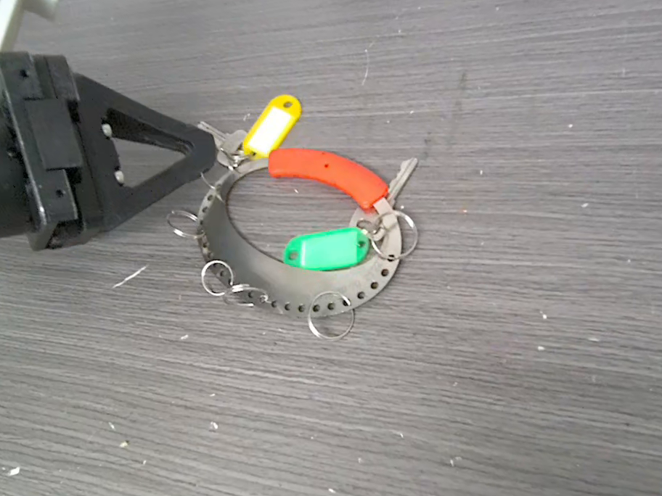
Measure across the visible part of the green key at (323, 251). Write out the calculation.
Real size ≈ 4.9 cm
Edge pixels: (283, 259), (369, 244)
Apparent size = √((369 − 283)² + (259 − 244)²) = 87 px
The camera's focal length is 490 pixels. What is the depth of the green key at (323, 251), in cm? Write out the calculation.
Distance = focal length × real size ÷ apparent size = 490 × 4.9 ÷ 87 = 27.6 cm
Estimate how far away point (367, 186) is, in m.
0.27
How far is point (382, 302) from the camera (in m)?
0.24
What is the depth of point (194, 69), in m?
0.36
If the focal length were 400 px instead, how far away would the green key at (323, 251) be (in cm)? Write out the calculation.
Distance = focal length × real size ÷ apparent size = 400 × 4.9 ÷ 87 = 22.5 cm
